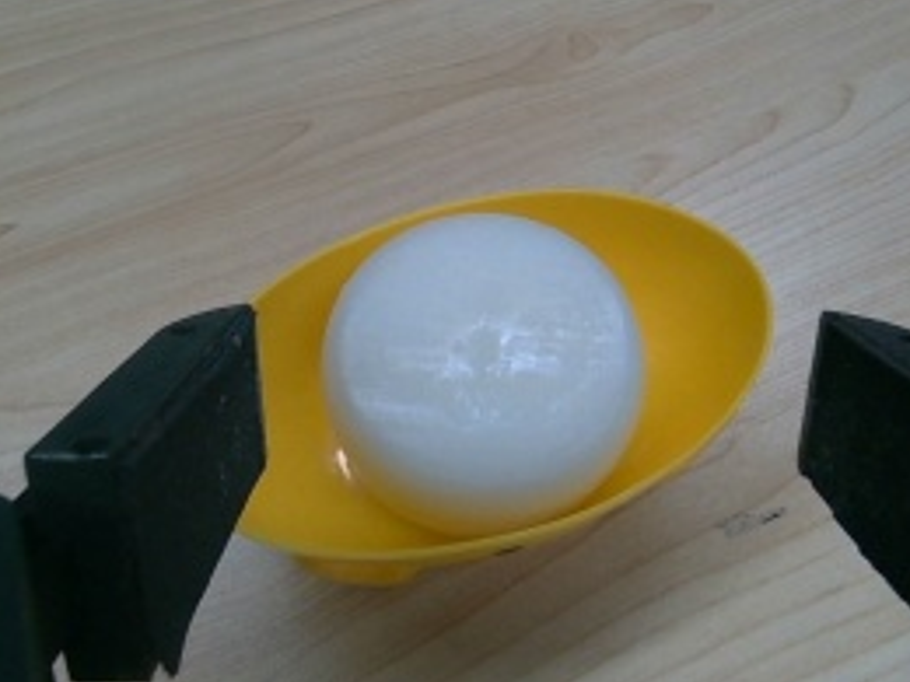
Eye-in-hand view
Operator: Is less or more of the yellow bowl near (687,274) found on the photo's right half than on its left half?
Robot: more
Operator: With the least rotation, the arm should get the yellow bowl near (687,274) off the edge of the image. Should the camera yaw left or right?
Robot: left
